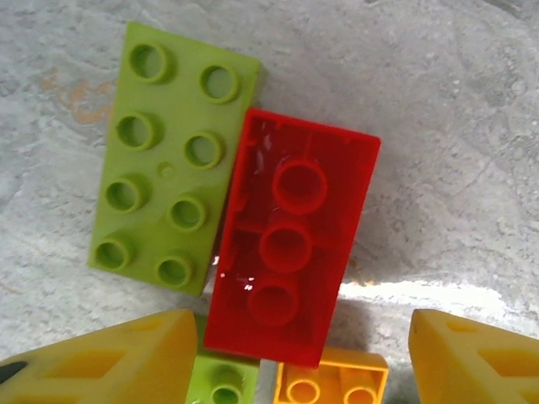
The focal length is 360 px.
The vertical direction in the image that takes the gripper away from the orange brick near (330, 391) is up.
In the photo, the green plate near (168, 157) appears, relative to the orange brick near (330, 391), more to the left.
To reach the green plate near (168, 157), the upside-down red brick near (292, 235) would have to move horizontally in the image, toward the left.
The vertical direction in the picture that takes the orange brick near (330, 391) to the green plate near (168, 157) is up.
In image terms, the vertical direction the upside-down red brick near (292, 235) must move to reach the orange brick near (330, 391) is down.
